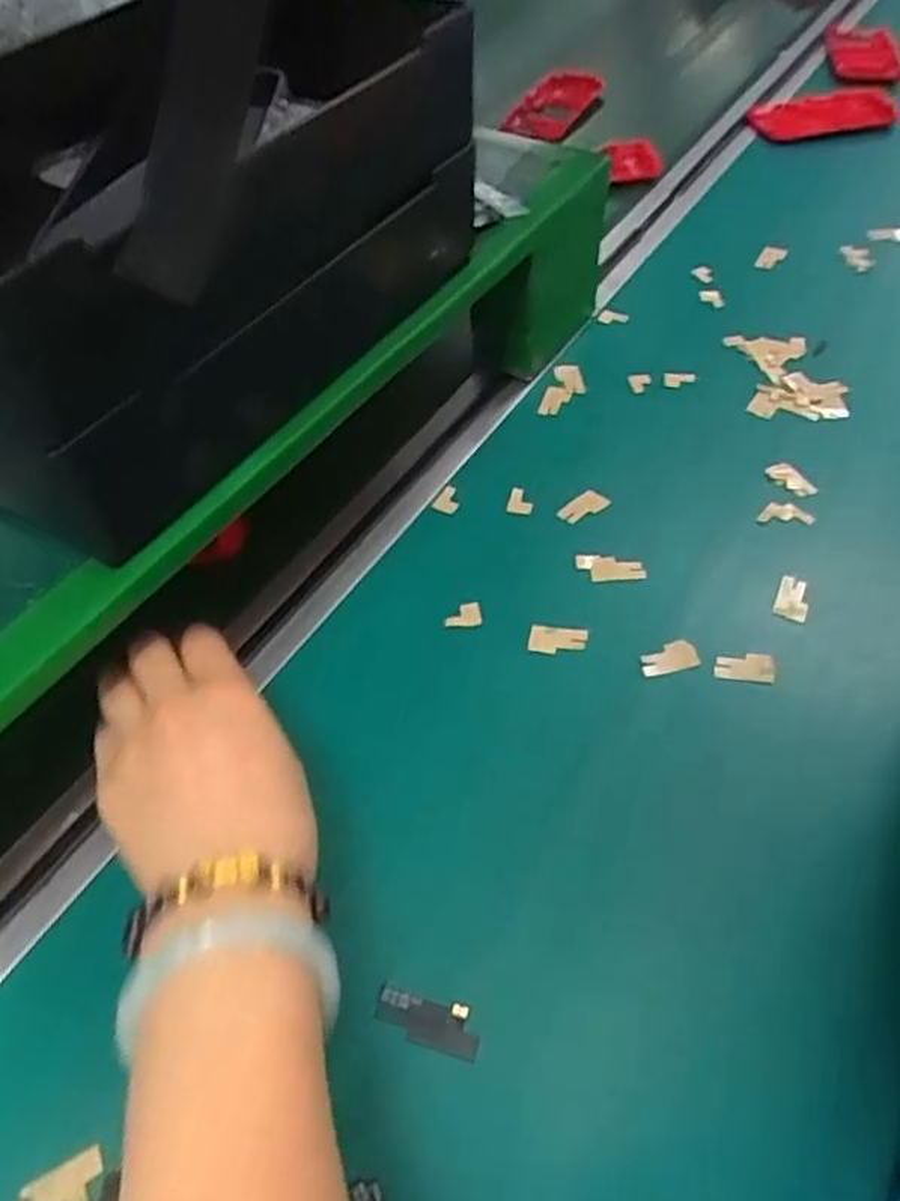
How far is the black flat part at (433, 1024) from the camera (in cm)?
31.3
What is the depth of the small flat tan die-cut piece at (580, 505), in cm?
47.7
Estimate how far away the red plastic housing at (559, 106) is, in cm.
84.4
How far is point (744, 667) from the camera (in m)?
0.40
